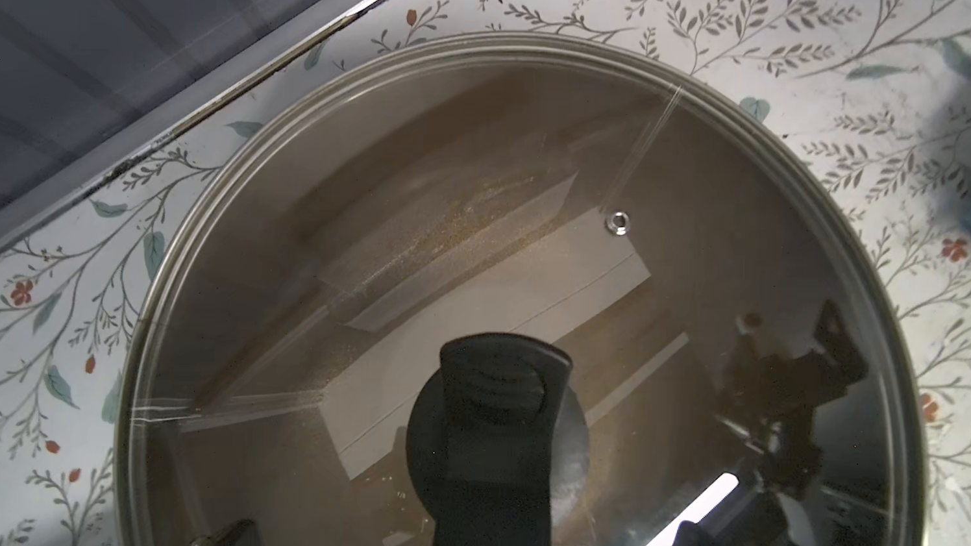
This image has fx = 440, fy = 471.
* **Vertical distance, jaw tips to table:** 0.164 metres
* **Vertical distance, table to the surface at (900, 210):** 0.000 metres
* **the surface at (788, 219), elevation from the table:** 0.086 metres
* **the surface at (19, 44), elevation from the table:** 0.057 metres
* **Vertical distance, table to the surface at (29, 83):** 0.037 metres
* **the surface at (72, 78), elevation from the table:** 0.026 metres
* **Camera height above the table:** 0.266 metres
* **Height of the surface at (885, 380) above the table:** 0.089 metres
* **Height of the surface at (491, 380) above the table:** 0.148 metres
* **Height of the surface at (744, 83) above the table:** 0.000 metres
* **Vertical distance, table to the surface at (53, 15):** 0.060 metres
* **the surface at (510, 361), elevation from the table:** 0.150 metres
